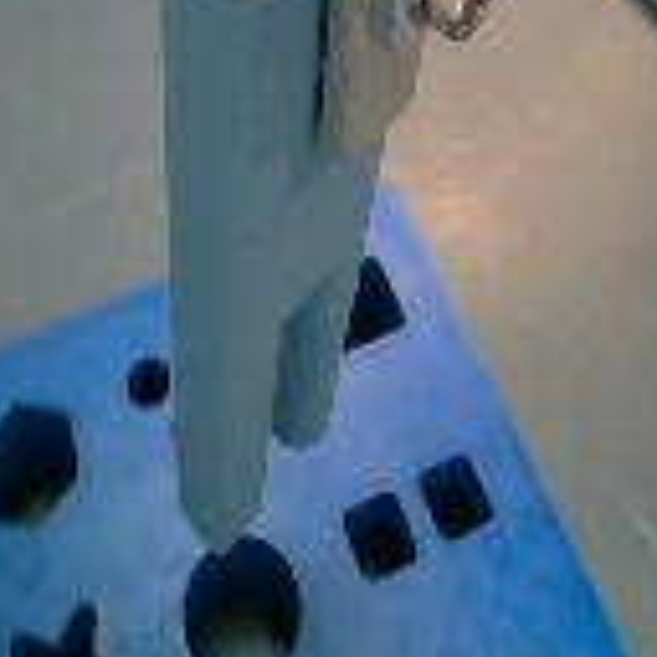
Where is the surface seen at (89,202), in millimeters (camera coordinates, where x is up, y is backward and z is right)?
(52, -436, -133)

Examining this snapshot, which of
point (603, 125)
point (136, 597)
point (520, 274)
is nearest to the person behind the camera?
point (136, 597)

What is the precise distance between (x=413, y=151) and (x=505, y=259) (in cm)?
7.2

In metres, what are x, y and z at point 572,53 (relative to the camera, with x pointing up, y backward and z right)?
(0.130, -0.509, 0.153)

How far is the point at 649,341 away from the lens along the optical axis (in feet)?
1.38

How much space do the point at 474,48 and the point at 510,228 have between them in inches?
4.31

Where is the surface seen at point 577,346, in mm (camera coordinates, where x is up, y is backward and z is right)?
(-6, -417, 124)

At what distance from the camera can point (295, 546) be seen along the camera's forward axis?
1.017 feet

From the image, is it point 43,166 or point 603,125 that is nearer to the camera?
point 43,166

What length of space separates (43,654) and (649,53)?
435mm

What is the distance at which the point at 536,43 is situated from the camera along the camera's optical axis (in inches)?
20.15

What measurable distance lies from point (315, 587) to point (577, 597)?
95 mm

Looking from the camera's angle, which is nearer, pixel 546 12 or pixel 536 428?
pixel 536 428

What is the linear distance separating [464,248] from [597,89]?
0.13 m

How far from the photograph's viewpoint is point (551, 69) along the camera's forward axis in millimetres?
502

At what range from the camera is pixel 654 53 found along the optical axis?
513 millimetres

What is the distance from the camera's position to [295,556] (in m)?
0.31

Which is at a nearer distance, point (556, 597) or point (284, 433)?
point (284, 433)

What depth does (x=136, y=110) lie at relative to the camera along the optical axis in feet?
1.54

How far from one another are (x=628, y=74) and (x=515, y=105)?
76 millimetres

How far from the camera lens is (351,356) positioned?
34.7cm

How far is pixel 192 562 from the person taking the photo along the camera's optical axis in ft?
1.00

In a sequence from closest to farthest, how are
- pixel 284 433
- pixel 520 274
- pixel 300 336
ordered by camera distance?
pixel 300 336 → pixel 284 433 → pixel 520 274
